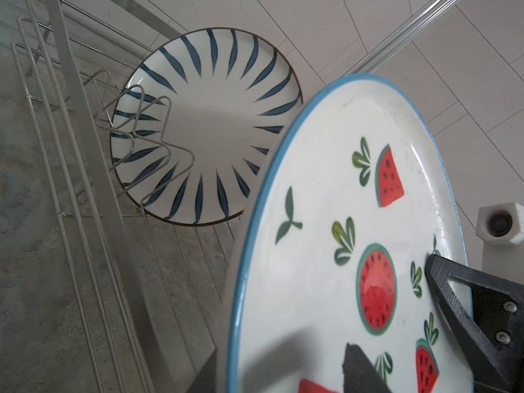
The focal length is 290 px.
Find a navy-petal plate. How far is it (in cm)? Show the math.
Pixel: (226, 77)
Edges: (148, 213), (248, 32)
Span in the image = sqrt((248 - 148)**2 + (213 - 32)**2) = 207 px
Physical span ~ 20.3 cm
Distance from the camera = focal length * physical span / span in the image = 290 * 20.3 / 207 = 28.4 cm
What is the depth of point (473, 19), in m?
0.715
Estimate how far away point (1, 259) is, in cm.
19.6
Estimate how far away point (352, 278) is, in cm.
12.9
